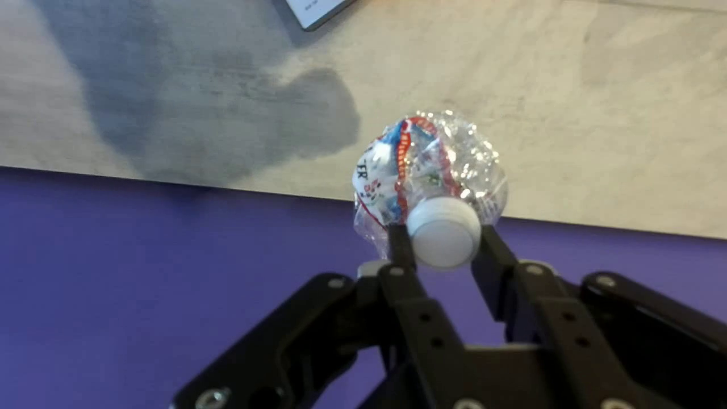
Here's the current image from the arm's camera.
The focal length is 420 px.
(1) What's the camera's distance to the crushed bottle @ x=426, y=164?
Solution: 185 millimetres
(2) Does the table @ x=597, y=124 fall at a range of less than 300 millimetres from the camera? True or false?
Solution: False
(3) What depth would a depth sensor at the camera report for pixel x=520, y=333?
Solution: 117 millimetres
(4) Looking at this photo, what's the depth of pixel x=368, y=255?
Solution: 474 millimetres
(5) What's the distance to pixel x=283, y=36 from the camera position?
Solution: 362 millimetres
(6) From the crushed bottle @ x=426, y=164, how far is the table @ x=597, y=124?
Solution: 274 millimetres
